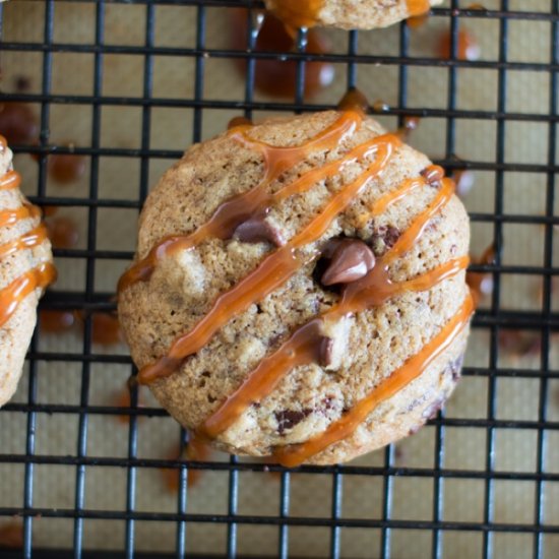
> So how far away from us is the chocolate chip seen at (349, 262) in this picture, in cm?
22.1 cm
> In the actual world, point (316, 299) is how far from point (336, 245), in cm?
1.1 cm
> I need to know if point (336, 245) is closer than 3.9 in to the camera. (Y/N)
N
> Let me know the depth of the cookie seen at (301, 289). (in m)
0.226 m
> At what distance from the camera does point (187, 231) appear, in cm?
22.9 cm
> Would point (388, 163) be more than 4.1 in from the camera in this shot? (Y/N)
Y
